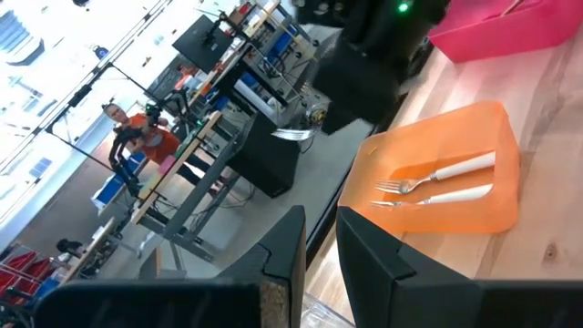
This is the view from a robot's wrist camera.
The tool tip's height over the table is 22.5cm.
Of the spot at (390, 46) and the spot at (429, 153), the spot at (390, 46) is higher.
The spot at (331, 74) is 22.9cm above the table.
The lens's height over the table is 28.8cm.
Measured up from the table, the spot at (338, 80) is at 22.3cm.
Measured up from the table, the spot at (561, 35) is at 1.5cm.
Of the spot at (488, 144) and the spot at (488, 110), the spot at (488, 110) is higher.
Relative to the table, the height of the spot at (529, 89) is 0.0cm.
